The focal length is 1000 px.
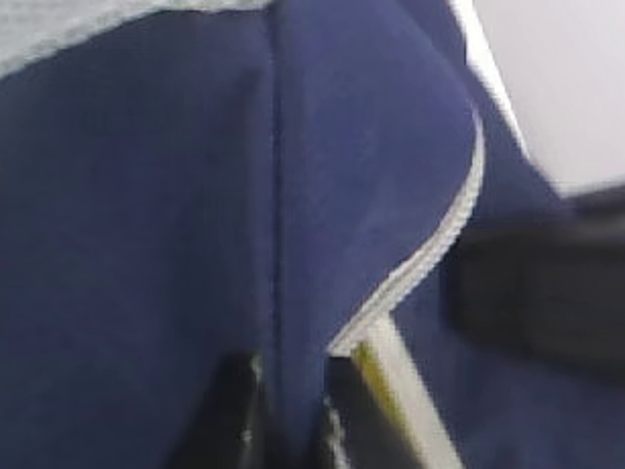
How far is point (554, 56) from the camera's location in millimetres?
905

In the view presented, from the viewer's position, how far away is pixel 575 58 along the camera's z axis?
893mm

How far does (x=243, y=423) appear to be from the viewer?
0.10m

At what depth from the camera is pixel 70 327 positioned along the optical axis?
11.7 centimetres

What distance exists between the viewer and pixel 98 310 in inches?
4.58

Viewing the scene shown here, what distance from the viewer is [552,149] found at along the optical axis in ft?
2.96

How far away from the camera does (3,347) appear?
0.387 ft
